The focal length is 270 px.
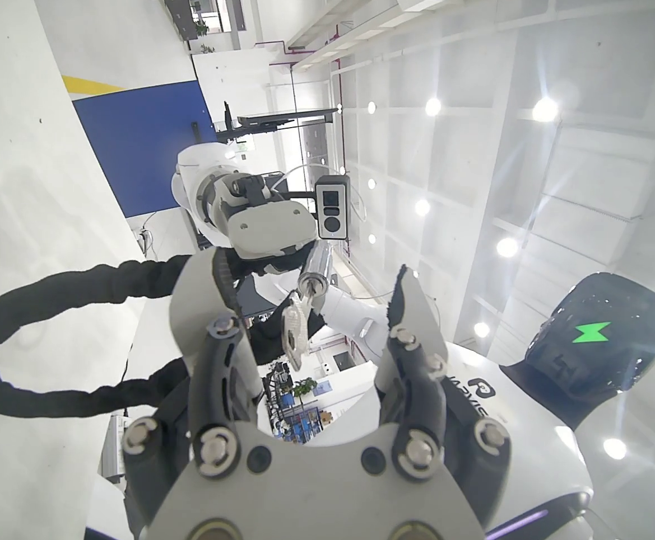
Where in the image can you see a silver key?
(294,321)

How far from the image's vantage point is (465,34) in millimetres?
3334

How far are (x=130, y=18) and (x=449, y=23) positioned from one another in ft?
13.336

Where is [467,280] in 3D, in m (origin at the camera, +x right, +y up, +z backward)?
(2.206, -0.159, -4.245)

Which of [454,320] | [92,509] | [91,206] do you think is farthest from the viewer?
[454,320]

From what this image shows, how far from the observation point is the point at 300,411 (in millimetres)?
5302

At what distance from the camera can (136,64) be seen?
2.744 metres

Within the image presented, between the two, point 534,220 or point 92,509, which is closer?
point 92,509

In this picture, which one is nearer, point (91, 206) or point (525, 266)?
point (91, 206)

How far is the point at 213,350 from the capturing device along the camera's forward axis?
0.259 feet

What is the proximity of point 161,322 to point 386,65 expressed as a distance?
18.071 ft

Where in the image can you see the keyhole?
(315, 277)

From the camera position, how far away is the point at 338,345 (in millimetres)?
6473

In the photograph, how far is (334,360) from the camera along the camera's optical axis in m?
6.282

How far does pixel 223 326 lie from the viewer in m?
0.087

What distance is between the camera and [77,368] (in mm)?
303

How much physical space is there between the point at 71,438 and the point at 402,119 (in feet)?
18.487

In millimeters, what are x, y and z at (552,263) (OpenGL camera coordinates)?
(2694, 81, -3174)

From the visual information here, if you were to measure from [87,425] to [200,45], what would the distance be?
24.105ft
